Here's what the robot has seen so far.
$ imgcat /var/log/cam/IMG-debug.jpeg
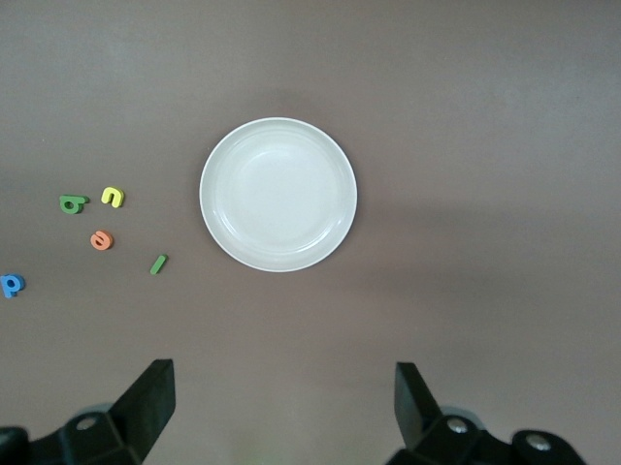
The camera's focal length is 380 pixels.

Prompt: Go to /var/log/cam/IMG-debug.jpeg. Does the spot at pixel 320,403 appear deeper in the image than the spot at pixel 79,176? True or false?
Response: True

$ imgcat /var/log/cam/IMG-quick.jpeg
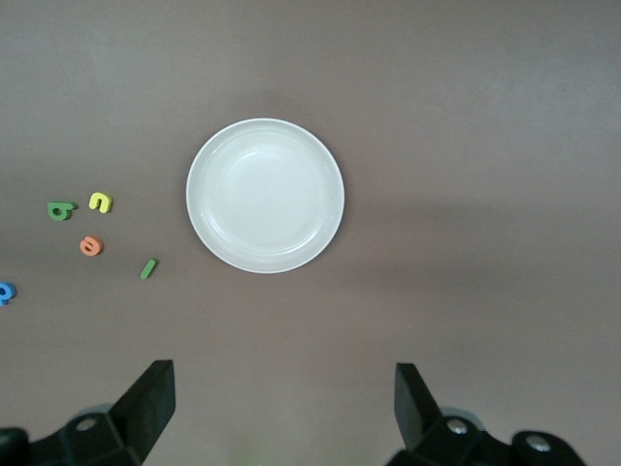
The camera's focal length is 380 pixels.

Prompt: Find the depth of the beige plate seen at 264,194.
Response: About 49.4 cm

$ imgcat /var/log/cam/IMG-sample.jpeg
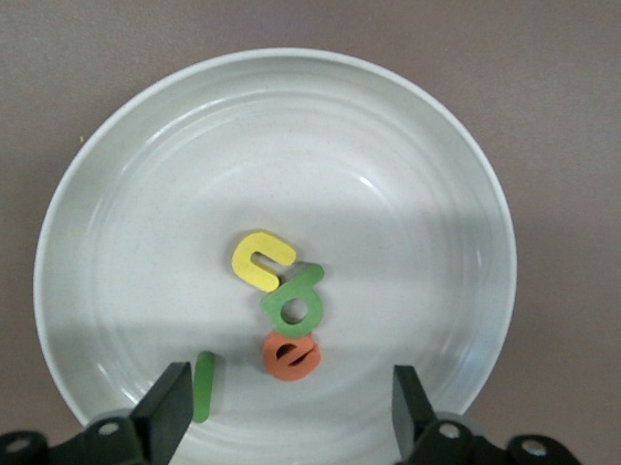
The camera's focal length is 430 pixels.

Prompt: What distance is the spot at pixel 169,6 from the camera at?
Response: About 17.3 cm

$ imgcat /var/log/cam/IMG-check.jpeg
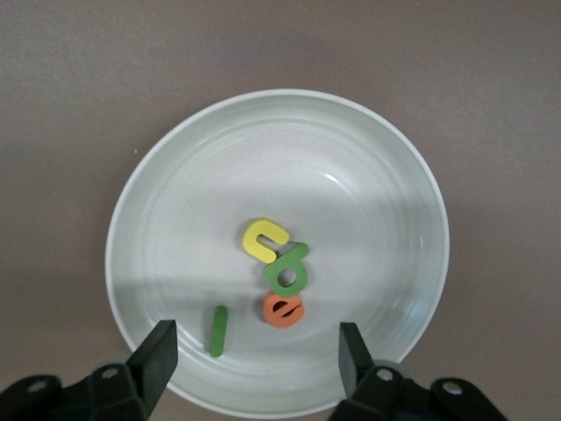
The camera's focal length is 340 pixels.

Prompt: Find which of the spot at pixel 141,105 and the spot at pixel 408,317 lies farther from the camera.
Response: The spot at pixel 408,317

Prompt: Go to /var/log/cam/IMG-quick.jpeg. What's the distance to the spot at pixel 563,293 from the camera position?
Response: About 54.9 cm

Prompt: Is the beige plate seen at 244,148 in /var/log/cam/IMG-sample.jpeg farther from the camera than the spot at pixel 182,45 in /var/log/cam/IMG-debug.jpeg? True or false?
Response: False

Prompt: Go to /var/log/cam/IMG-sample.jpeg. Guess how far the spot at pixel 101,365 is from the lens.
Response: About 18.2 cm

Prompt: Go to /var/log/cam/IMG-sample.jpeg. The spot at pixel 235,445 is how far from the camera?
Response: About 20.6 cm

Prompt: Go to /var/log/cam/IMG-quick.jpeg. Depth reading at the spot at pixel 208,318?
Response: About 54.5 cm

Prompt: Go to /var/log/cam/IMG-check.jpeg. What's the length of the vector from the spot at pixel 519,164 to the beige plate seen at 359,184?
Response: About 11.8 cm

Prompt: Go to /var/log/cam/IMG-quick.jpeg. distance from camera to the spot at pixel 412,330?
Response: About 55.8 cm

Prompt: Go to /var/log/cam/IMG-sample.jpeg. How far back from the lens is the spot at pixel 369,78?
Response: About 16.6 cm

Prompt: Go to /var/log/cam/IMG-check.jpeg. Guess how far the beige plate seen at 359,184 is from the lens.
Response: About 21.1 cm

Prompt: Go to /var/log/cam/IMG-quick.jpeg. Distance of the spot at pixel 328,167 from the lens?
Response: About 47.3 cm

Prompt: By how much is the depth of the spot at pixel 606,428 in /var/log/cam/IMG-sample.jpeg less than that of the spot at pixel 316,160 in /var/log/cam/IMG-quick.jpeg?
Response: 23.2 cm

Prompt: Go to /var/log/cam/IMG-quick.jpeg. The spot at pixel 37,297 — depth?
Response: About 52.9 cm

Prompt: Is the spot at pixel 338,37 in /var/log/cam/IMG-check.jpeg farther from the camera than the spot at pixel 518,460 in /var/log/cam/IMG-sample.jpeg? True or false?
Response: True

